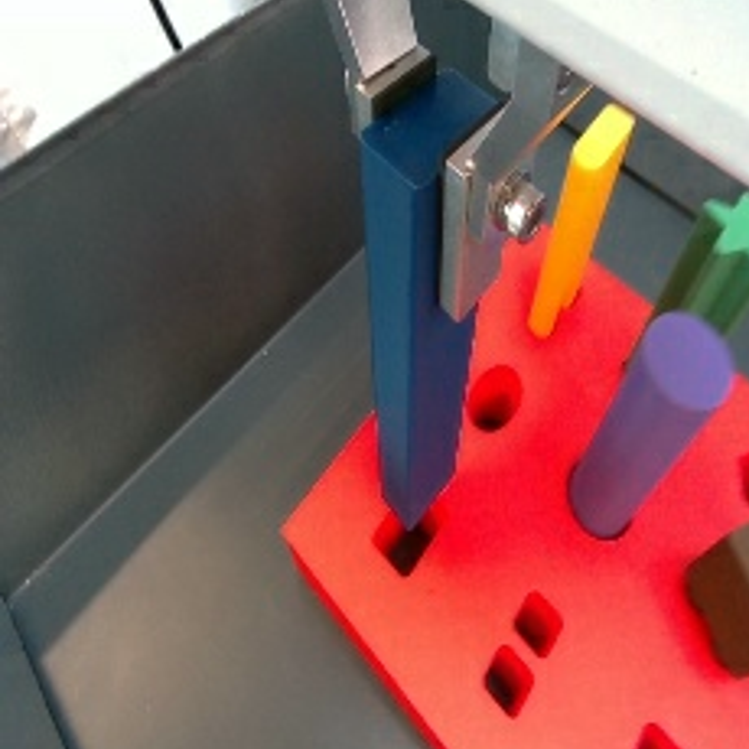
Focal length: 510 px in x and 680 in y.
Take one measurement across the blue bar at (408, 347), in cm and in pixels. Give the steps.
Physical size ≈ 15.7 cm
Opposite edges: (394, 508), (431, 83)
Apparent size = sqrt((431 - 394)^2 + (508 - 83)^2) = 427 px
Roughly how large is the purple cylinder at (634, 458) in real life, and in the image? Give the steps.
Physical size ≈ 10.2 cm
Opposite edges: (593, 533), (708, 325)
Apparent size = sqrt((708 - 593)^2 + (533 - 325)^2) = 238 px
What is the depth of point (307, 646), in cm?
28.0
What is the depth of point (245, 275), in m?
0.336
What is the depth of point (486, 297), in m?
0.324
